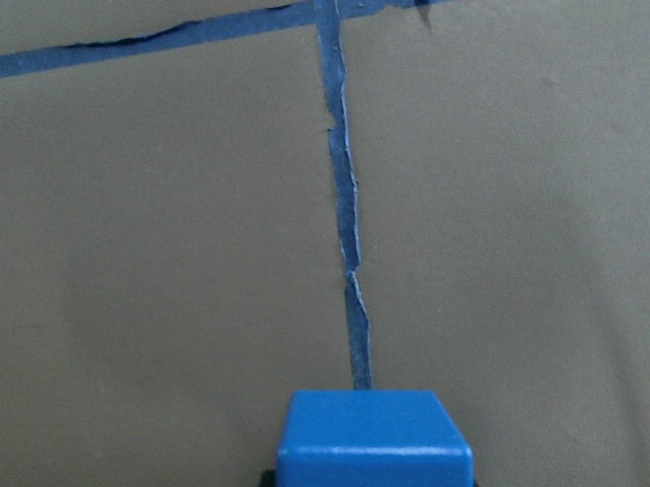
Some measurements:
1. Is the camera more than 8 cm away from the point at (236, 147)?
yes
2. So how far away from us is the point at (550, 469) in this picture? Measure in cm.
It's roughly 17.3 cm from the lens.
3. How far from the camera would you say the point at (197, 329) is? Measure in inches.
Roughly 7.5 in.
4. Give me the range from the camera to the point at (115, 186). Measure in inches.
About 7.7 in.
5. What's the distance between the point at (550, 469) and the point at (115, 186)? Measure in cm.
The distance is about 20.3 cm.
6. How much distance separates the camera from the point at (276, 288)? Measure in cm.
18.7 cm, roughly.
